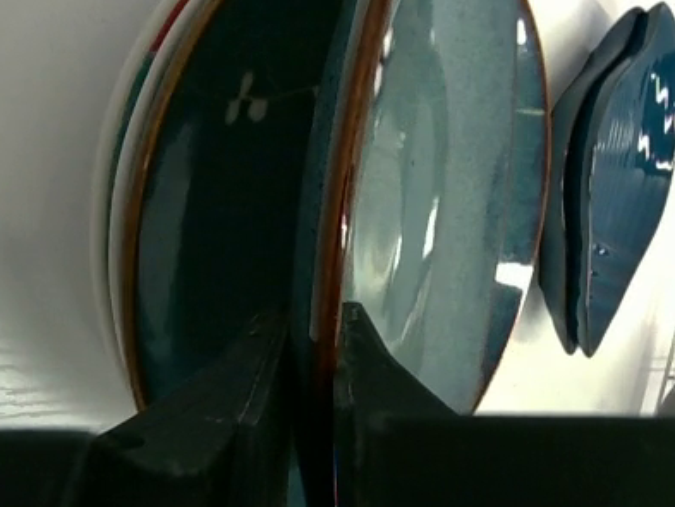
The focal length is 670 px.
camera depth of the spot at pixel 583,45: 42cm
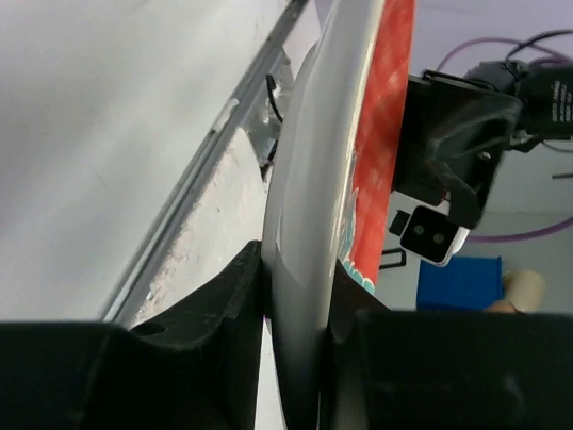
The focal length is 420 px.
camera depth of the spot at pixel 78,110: 34cm
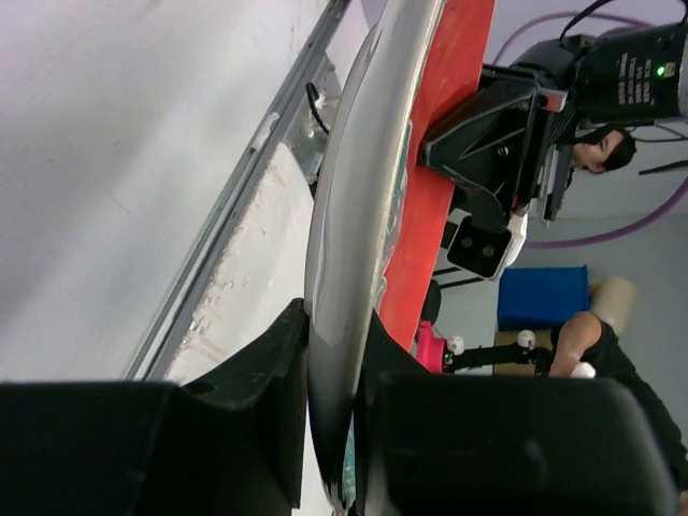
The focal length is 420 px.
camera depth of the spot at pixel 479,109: 21cm
